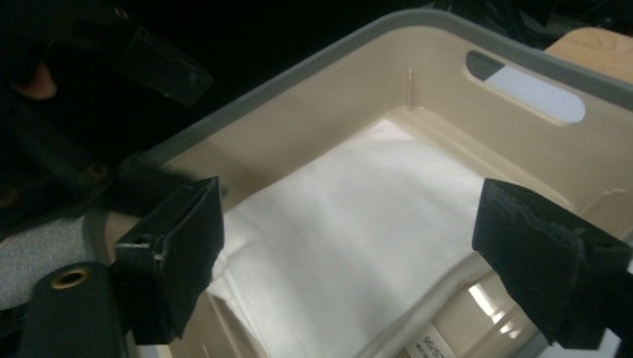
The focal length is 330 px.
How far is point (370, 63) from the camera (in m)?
0.253
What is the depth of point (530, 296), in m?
0.075
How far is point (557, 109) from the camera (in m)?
0.258
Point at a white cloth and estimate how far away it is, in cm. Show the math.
Location: (348, 257)
Edges: (253, 335), (450, 157)
Apparent size = √((450 − 253)² + (335 − 157)²) = 266 px
Physical size ≈ 16.9 cm
Distance = focal length × physical size / apparent size = 330 × 16.9 / 266 = 21.0 cm
